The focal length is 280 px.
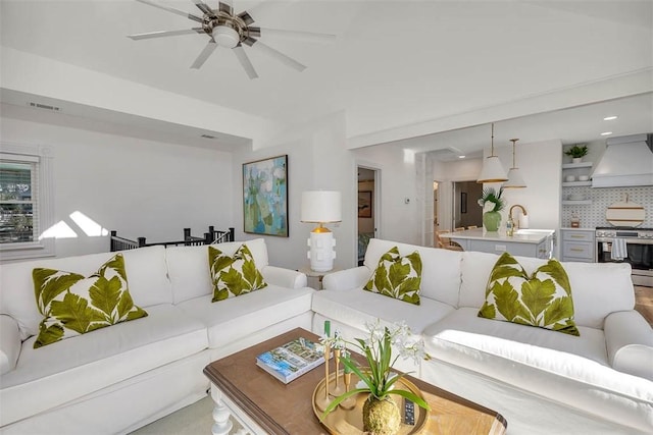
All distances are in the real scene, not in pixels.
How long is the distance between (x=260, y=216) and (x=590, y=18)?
173 inches

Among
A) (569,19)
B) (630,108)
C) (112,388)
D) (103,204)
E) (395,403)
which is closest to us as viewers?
(395,403)

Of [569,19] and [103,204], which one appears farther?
[103,204]

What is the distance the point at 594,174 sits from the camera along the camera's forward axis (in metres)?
4.76

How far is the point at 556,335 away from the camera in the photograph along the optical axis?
1.61 m

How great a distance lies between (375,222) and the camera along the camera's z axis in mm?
4883

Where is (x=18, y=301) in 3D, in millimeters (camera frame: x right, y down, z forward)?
(-1867, 508, 1726)

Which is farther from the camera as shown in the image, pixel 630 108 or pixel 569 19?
pixel 630 108

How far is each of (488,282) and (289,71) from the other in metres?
3.15

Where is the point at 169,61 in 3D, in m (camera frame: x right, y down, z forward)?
(-1.77, -1.76, 3.21)

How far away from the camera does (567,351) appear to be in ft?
4.65

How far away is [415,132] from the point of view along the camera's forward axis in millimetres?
3420

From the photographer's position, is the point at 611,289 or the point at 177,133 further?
the point at 177,133

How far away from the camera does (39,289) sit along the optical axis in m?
1.72

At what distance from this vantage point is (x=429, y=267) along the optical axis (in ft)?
7.88

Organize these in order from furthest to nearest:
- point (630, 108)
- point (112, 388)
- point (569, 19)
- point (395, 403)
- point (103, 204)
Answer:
point (103, 204), point (630, 108), point (569, 19), point (112, 388), point (395, 403)

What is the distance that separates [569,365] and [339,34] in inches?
127

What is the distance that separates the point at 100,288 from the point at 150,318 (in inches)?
14.2

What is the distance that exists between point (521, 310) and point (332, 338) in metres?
1.38

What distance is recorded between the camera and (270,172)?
181 inches

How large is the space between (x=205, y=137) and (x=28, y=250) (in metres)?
2.72

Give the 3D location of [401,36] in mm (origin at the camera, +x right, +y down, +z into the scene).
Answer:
(784, -1900, 2975)

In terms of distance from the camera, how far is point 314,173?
3951 mm
